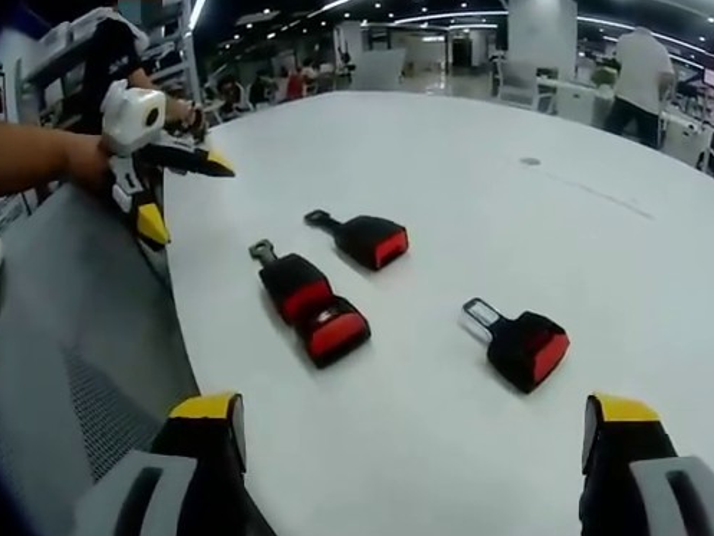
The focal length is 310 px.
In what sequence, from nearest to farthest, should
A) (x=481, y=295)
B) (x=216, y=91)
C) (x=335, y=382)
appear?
(x=335, y=382), (x=481, y=295), (x=216, y=91)

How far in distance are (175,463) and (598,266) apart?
401 mm

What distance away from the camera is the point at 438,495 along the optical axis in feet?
0.471

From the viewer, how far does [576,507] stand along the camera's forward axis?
0.107 metres

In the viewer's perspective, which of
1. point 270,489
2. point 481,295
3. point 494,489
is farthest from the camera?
point 481,295

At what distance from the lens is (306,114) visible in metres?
1.111

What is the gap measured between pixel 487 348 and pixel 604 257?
221mm

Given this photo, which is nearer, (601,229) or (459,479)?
(459,479)

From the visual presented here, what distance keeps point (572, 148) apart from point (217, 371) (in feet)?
2.872

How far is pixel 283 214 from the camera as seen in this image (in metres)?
0.456

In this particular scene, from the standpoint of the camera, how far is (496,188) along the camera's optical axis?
45.8 centimetres

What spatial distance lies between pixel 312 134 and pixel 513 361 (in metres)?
0.811

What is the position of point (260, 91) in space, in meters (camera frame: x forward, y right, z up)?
(4.230, -1.673, 2.853)

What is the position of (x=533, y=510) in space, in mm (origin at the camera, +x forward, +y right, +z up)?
(117, 100, -149)

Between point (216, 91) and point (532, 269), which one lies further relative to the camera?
point (216, 91)

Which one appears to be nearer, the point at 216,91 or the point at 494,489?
the point at 494,489

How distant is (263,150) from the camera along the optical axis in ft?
2.577

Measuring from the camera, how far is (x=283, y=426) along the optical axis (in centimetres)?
19.8

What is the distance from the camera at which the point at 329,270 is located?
33.5 centimetres

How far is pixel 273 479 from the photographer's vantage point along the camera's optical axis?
0.541ft

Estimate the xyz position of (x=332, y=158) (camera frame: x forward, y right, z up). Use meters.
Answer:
(0.623, -0.057, 0.232)

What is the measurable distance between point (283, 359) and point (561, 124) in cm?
108.5

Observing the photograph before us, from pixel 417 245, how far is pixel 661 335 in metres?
0.298
